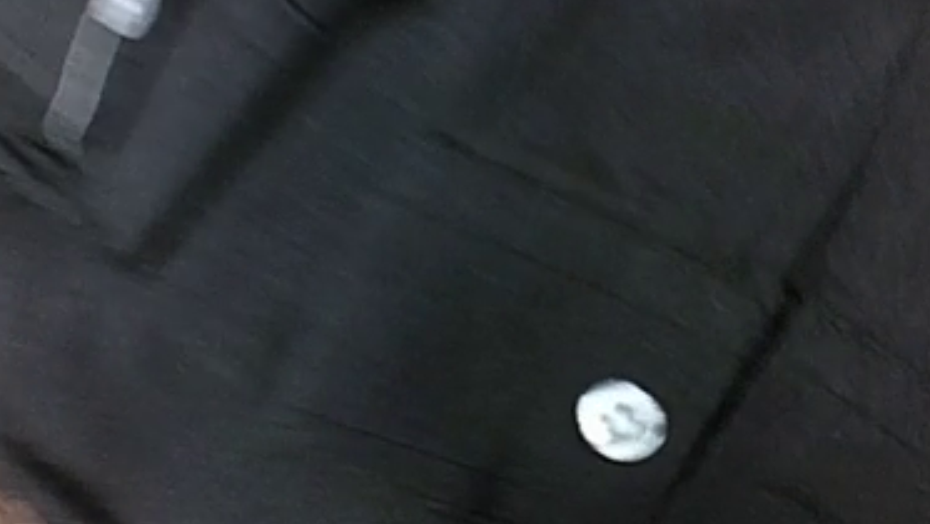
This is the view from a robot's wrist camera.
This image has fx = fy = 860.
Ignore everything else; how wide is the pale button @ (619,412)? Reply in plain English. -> 1.4 cm or so.
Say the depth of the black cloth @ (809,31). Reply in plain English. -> Its depth is about 12.2 cm.
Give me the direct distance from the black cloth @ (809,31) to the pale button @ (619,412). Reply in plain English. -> I'd say 6.5 cm.
